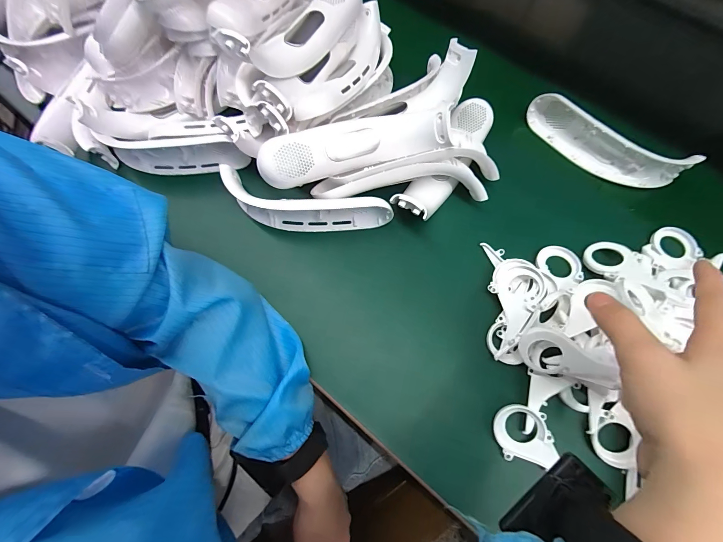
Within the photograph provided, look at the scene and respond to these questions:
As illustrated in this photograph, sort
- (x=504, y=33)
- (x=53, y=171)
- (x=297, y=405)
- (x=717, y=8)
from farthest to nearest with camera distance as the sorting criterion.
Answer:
(x=504, y=33) → (x=717, y=8) → (x=297, y=405) → (x=53, y=171)

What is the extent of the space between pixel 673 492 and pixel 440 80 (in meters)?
0.369

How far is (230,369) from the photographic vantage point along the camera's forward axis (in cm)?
27.1

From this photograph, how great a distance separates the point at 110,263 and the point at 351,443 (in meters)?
0.395

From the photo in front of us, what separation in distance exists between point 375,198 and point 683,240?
35.8 cm

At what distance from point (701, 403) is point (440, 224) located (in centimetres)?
26.4

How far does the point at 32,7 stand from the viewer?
389 millimetres

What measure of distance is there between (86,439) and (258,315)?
0.152 meters

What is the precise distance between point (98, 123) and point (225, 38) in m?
0.203

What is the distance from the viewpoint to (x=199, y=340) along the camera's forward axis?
0.267 metres

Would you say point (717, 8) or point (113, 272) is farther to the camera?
point (717, 8)

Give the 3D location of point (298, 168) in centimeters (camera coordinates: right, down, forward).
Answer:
(-6.5, -10.5, 32.6)

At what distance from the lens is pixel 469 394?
31.9 centimetres

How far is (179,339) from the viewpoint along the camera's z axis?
266 millimetres

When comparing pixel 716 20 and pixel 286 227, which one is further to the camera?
pixel 716 20

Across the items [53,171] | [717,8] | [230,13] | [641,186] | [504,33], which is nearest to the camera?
[53,171]

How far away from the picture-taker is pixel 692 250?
0.361 m

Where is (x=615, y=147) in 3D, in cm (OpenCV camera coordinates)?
(31.5, -15.3, 39.2)

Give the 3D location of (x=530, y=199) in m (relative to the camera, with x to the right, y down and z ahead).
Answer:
(0.223, -0.095, 0.419)

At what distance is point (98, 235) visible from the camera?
0.211m

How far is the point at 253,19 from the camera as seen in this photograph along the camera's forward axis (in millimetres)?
349

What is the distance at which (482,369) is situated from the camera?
32.7 centimetres

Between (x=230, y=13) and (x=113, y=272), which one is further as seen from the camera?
(x=230, y=13)
